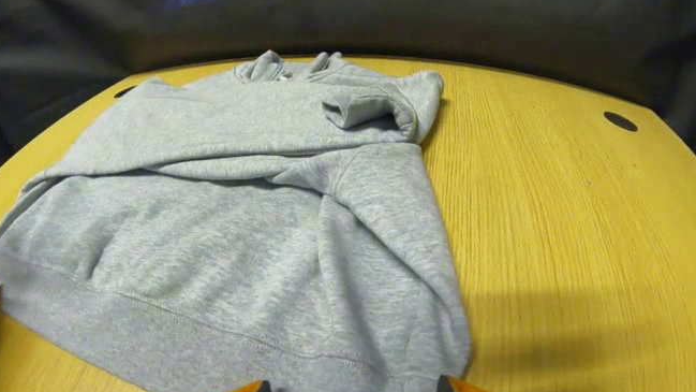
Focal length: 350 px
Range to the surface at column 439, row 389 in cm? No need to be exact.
12 cm
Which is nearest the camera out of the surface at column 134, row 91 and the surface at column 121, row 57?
The surface at column 134, row 91
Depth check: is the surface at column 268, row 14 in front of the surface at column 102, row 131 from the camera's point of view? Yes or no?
No
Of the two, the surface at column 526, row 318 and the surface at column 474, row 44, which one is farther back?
The surface at column 474, row 44
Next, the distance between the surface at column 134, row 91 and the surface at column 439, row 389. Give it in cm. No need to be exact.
46 cm
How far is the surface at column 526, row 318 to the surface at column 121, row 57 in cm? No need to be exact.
84 cm
